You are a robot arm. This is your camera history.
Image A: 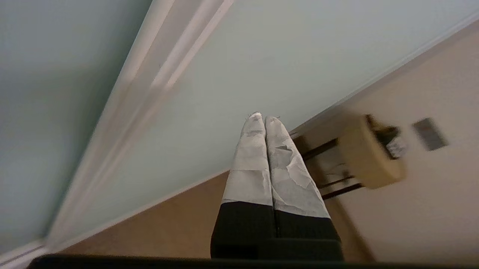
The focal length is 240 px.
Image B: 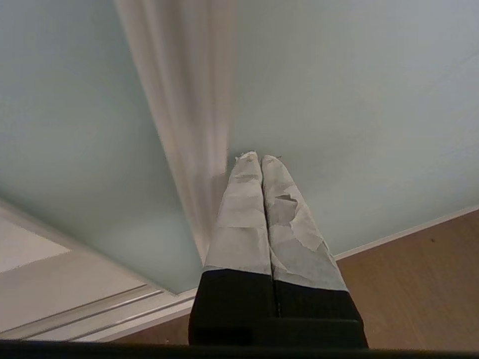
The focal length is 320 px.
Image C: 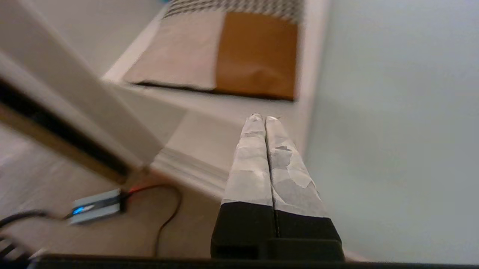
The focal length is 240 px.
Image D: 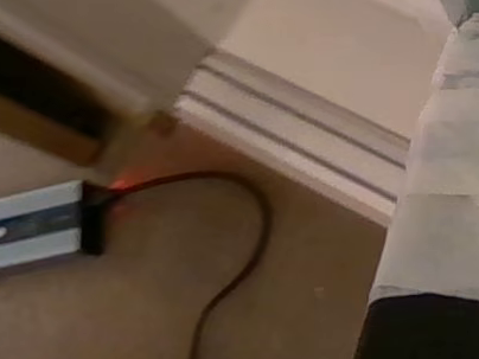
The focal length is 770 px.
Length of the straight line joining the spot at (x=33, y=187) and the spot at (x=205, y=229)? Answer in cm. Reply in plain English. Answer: The Euclidean distance from the spot at (x=33, y=187) to the spot at (x=205, y=229) measures 28.8cm.
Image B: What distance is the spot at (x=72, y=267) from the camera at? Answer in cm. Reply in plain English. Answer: The distance from the camera to the spot at (x=72, y=267) is 83.9cm.
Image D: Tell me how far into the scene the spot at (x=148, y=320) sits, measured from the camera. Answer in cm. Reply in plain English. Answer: The spot at (x=148, y=320) has a depth from the camera of 106.5cm.
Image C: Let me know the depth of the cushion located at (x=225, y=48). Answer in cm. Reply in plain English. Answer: In camera coordinates, the cushion located at (x=225, y=48) has a depth of 50.2cm.
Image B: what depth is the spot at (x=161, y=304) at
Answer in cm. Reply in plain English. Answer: The estimated depth of the spot at (x=161, y=304) from the camera is 84.1cm.
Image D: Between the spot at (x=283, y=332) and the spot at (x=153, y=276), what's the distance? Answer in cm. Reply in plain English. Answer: The segment joining the spot at (x=283, y=332) and the spot at (x=153, y=276) has a length of 20.1cm.
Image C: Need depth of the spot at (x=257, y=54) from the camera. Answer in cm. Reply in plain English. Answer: The camera's distance to the spot at (x=257, y=54) comes out to 49.4cm.
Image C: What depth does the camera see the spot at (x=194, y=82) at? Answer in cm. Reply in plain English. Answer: The distance from the camera to the spot at (x=194, y=82) is 52.0cm.
